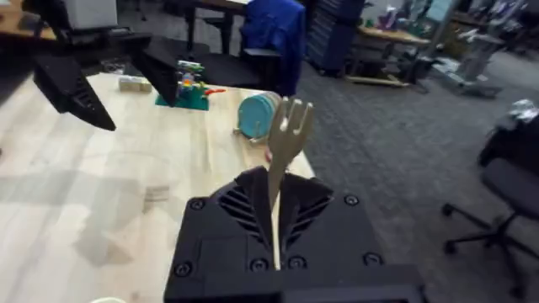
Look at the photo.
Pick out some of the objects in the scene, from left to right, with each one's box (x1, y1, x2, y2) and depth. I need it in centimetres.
1. wooden workbench: [0, 74, 266, 303]; 56.5 cm
2. green toy baseplate: [155, 87, 209, 111]; 100.1 cm
3. teal plate: [238, 95, 274, 138]; 85.3 cm
4. blue jacket: [242, 0, 305, 96]; 200.2 cm
5. wooden workbench: [346, 25, 430, 88]; 391.8 cm
6. black office chair: [442, 157, 539, 298]; 167.2 cm

